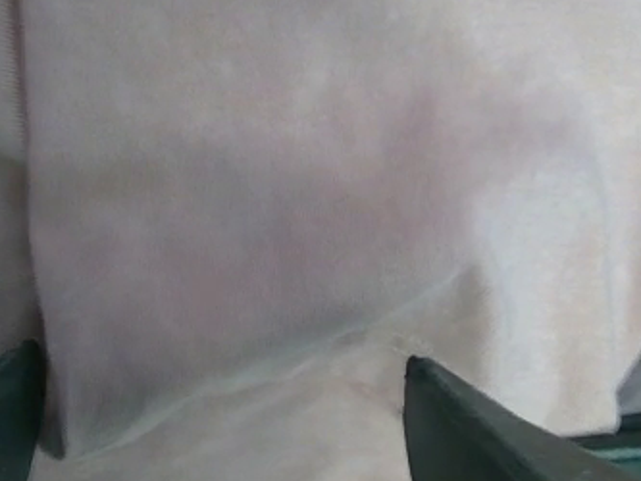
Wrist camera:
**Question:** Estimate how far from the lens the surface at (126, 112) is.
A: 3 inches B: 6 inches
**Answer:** B

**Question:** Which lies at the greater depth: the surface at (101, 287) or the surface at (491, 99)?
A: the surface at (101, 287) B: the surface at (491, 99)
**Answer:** B

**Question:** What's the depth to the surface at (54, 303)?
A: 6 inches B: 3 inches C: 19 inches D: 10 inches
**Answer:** A

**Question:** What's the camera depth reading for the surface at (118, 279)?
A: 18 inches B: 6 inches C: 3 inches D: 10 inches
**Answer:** B

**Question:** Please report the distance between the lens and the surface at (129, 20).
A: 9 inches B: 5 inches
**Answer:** B

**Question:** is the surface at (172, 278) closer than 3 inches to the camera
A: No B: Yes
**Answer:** A

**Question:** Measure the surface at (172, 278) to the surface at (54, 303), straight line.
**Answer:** 1 inch

